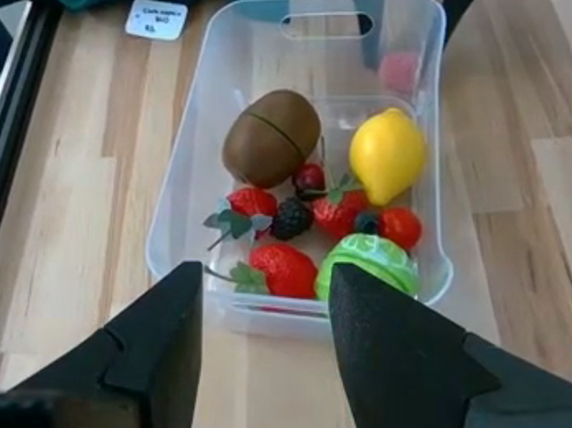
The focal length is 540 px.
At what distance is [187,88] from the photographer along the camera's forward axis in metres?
0.410

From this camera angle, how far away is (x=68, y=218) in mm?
360

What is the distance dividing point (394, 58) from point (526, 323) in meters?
0.181

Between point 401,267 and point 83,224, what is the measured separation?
0.217 metres

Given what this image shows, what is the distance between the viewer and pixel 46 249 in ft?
1.148

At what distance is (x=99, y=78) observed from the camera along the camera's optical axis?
1.399ft

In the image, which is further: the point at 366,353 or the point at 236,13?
the point at 236,13

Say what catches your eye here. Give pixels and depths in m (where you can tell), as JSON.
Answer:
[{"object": "brown kiwi", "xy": [271, 139], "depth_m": 0.317}, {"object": "yellow lemon", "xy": [386, 157], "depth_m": 0.303}, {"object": "green ball", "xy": [371, 267]}]

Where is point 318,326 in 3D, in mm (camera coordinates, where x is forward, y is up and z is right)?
(293, -61, 17)

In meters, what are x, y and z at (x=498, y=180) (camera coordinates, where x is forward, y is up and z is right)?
(0.337, 0.021, 0.127)

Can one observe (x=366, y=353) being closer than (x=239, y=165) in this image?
Yes

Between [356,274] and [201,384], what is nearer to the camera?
[356,274]

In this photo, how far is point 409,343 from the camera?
0.075 metres

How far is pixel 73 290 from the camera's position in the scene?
13.09 inches

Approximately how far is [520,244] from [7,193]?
0.343m

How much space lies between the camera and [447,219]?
328 mm

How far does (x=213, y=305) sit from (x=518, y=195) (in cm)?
19.1

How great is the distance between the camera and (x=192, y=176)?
1.149ft
